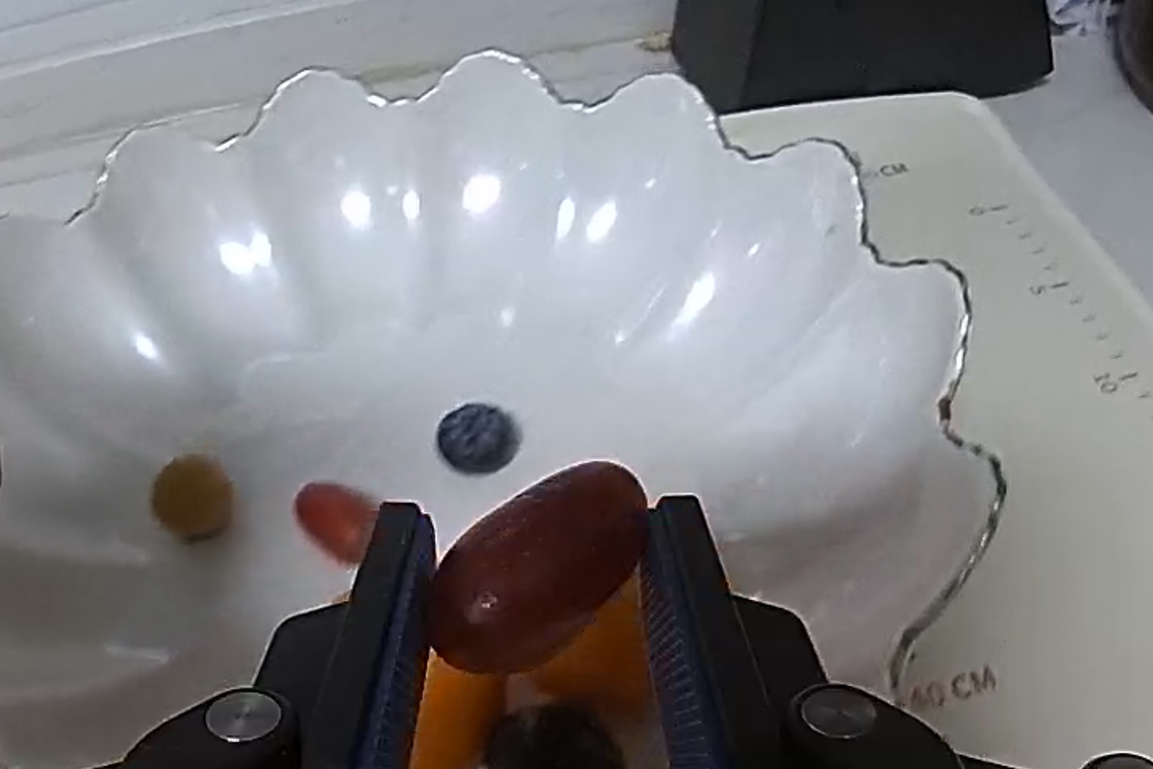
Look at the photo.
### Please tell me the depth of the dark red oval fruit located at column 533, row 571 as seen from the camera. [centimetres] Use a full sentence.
The distance between the camera and the dark red oval fruit located at column 533, row 571 comes out to 11.0cm.

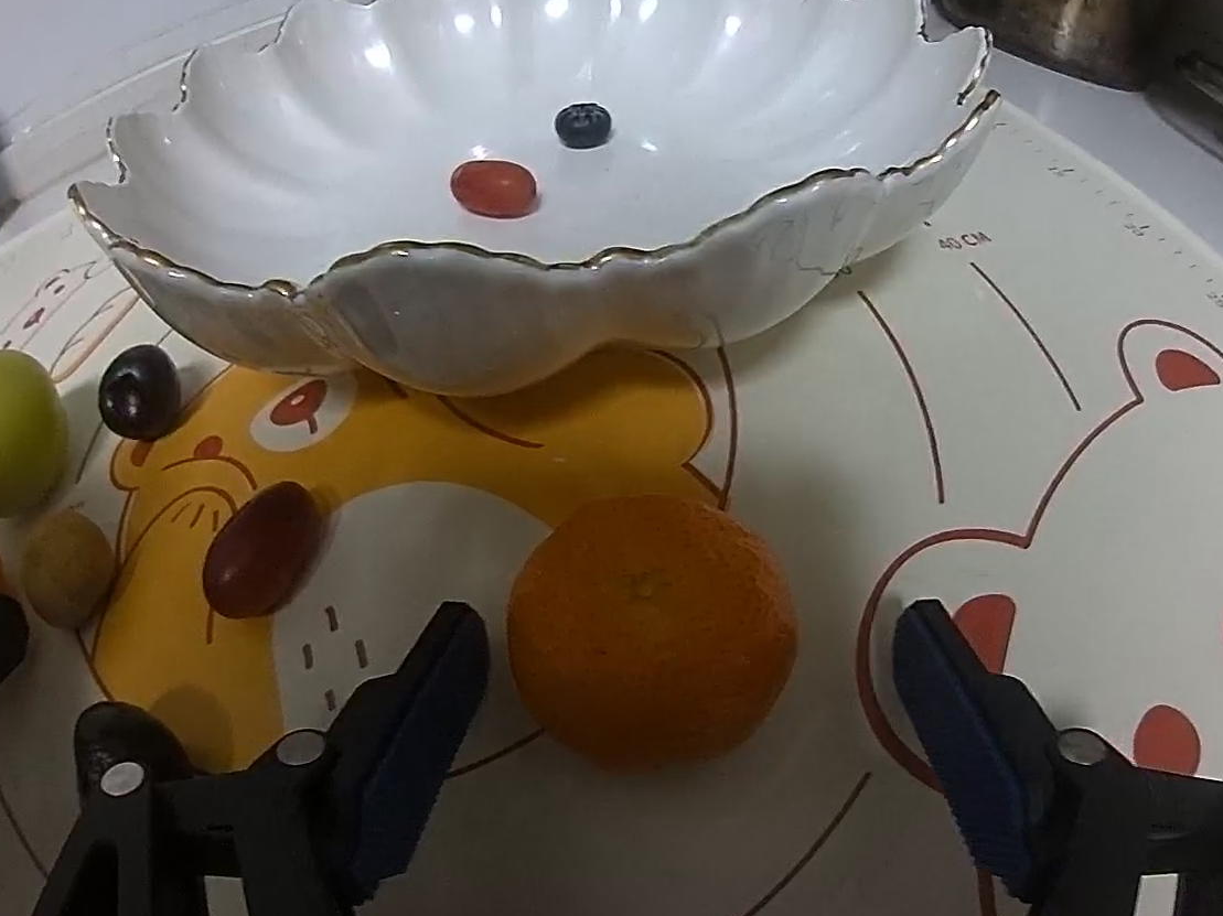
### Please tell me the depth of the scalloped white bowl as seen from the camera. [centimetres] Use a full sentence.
The distance between the camera and the scalloped white bowl comes out to 24.1cm.

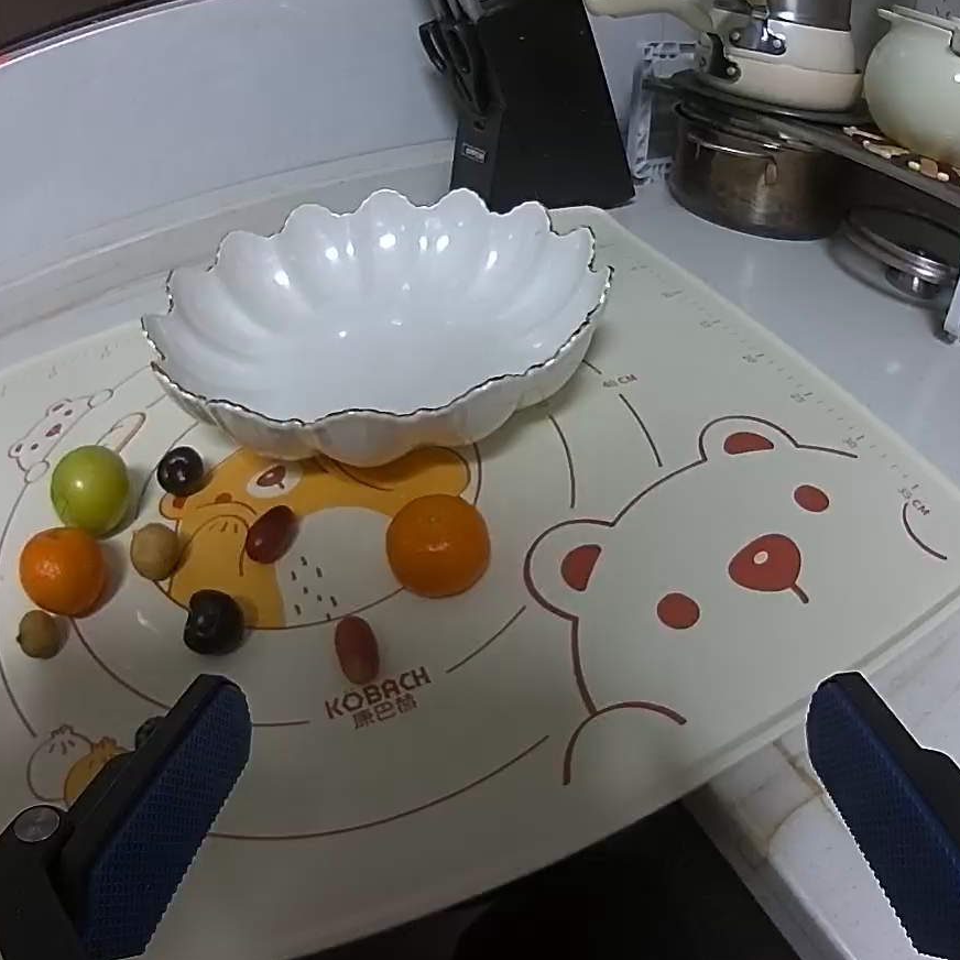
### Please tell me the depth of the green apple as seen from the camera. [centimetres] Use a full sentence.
The distance between the camera and the green apple comes out to 30.0cm.

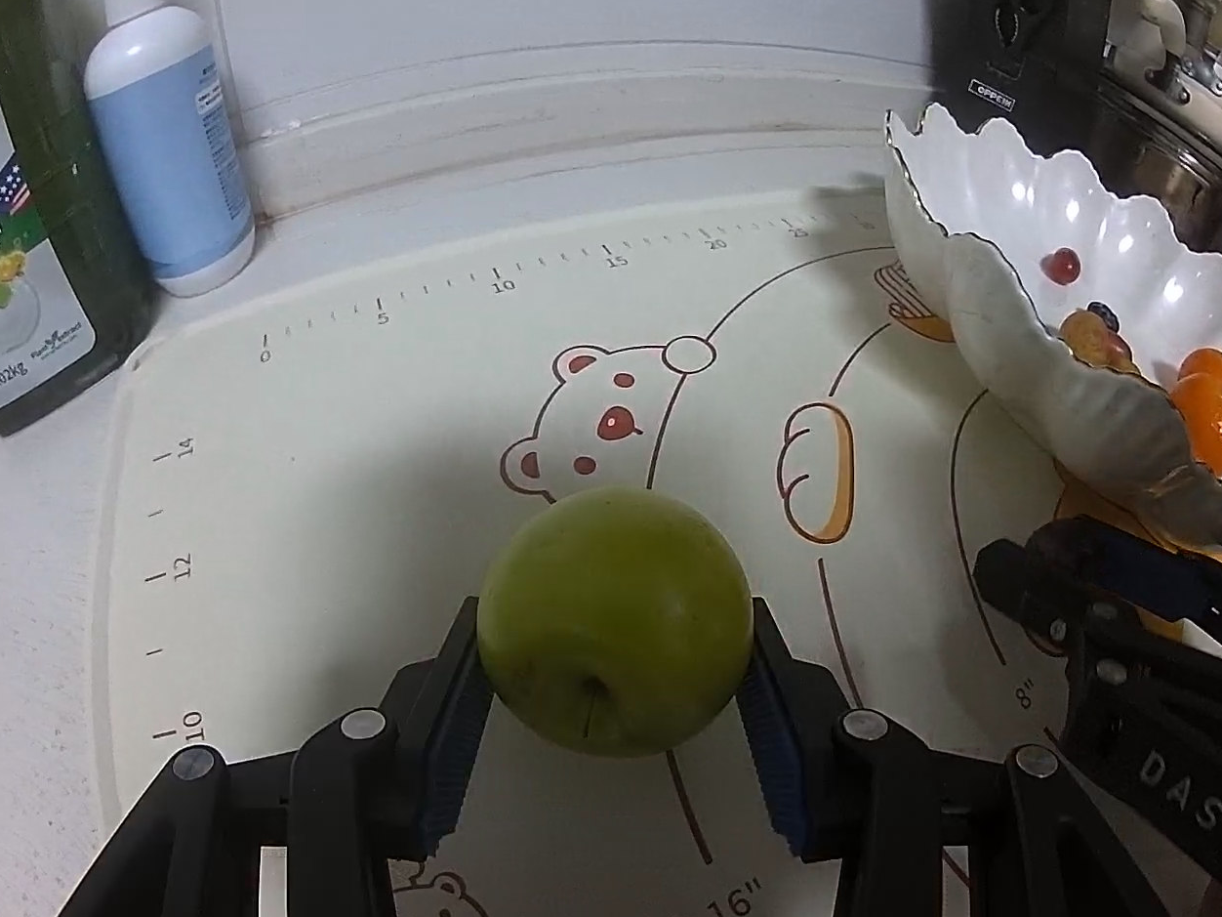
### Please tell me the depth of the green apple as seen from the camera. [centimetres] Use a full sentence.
The distance between the camera and the green apple comes out to 8.6cm.

